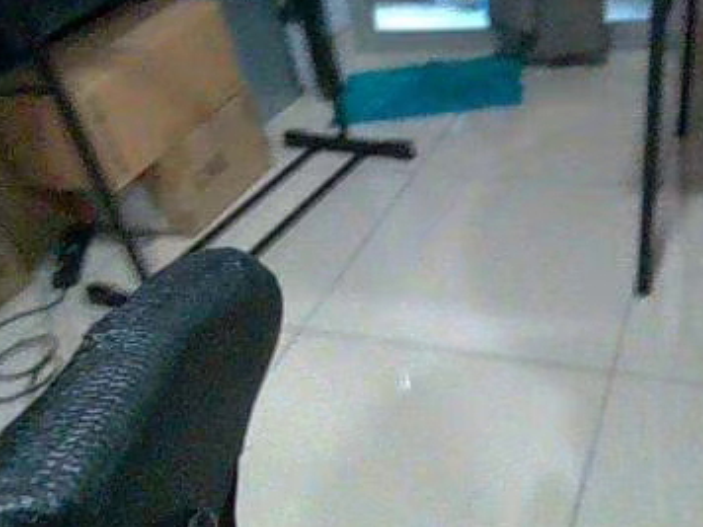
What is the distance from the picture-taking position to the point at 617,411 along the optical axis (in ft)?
3.732

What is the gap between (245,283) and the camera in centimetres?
10.0

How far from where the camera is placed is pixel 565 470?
42.78 inches

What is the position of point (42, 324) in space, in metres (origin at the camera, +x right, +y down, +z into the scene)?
(-0.574, 0.114, 1.615)

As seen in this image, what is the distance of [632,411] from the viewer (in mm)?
1131

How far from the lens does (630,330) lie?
1.254m

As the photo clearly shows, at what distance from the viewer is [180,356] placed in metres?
0.074

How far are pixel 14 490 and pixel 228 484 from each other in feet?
0.083

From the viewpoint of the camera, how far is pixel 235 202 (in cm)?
181.4

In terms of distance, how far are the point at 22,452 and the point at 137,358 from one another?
0.040ft

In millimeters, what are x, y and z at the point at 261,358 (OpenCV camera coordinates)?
(-10, 11, 95)

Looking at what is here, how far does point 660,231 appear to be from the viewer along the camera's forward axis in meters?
1.424

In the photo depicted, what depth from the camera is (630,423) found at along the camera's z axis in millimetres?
1116

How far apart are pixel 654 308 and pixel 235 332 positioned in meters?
1.301

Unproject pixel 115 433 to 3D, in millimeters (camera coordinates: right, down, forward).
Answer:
(-19, 14, 69)
